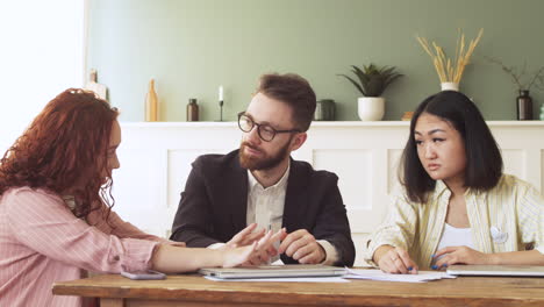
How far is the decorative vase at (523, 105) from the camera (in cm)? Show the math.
Edge pixels: (524, 89), (524, 120)
Real size ≈ 21.7 cm
Size in the image = 120 - 89 = 31 px
Focal length ≈ 680 px
Distance from the camera = focal length × real size / size in the image = 680 × 21.7 / 31 = 476.0 cm
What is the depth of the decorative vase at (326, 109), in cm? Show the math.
Edge pixels: (324, 98), (324, 121)
Real size ≈ 15.9 cm
Size in the image = 121 - 98 = 23 px
Distance from the camera = focal length × real size / size in the image = 680 × 15.9 / 23 = 470.1 cm
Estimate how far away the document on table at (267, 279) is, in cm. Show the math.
Edge pixels: (205, 278), (348, 280)
Real size ≈ 32.8 cm
Size in the image = √((348 - 205)² + (280 - 278)²) = 143 px
Distance from the camera = focal length × real size / size in the image = 680 × 32.8 / 143 = 156.0 cm
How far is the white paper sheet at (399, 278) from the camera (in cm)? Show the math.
Edge pixels: (344, 273), (454, 278)
Real size ≈ 27.0 cm
Size in the image = √((454 - 344)² + (278 - 273)²) = 110 px
Distance from the camera = focal length × real size / size in the image = 680 × 27.0 / 110 = 166.9 cm
